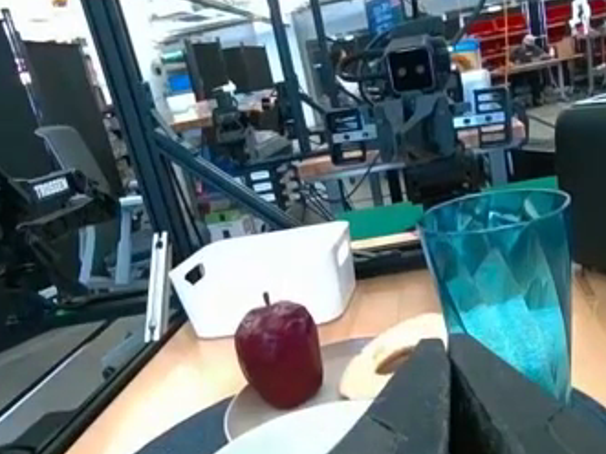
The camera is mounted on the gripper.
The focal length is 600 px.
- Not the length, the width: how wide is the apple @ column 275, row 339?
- roughly 84 mm
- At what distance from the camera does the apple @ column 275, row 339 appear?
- roughly 467 mm
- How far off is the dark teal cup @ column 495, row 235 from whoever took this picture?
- roughly 311 mm
